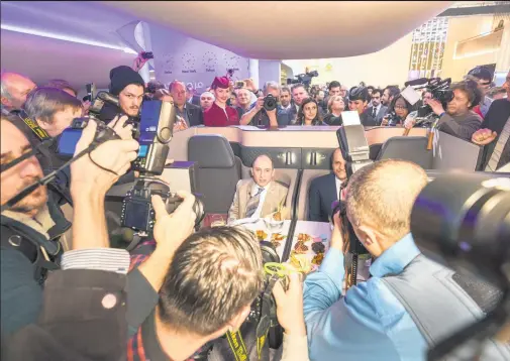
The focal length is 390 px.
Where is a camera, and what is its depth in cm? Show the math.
Position in the image: (144, 208)
Opposite edges: (122, 207), (200, 201)
Span in pixels = √((200 − 122)² + (207 − 201)²) = 78 px
Real span ≈ 20.0 cm
Distance from the camera = focal length × real span / span in pixels = 390 × 20.0 / 78 = 100.0 cm
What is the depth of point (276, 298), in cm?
120.6
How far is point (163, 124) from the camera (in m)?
0.954
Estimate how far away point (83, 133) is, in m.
0.844
